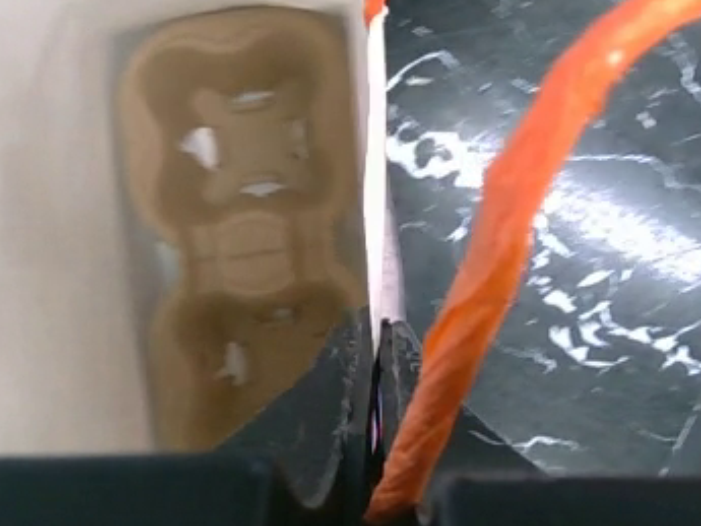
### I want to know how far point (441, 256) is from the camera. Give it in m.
0.394 m

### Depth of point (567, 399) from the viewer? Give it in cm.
39.6 cm

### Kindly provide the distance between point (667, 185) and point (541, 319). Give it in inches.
3.6 in

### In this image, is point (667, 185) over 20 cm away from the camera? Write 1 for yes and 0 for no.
1

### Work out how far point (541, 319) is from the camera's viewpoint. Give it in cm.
39.4 cm

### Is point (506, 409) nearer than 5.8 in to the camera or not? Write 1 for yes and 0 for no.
1

